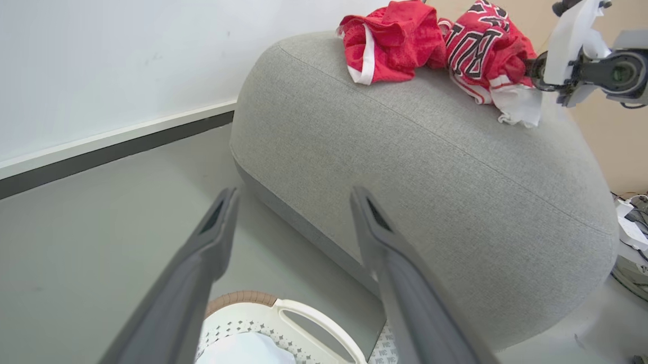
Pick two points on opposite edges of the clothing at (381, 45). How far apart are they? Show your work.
Actual span ≈ 12.3 cm
Endpoints: (345, 56), (440, 29)
Apparent span = √((440 − 345)² + (56 − 29)²) = 99 px
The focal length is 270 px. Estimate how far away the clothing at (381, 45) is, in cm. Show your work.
Distance from the camera = focal length × actual span / apparent span = 270 × 12.3 / 99 = 33.5 cm
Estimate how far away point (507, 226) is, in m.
0.29
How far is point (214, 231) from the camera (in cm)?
8.1
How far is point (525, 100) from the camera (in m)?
0.32
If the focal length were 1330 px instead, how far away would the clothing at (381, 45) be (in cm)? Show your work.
Distance from the camera = focal length × actual span / apparent span = 1330 × 12.3 / 99 = 165.2 cm
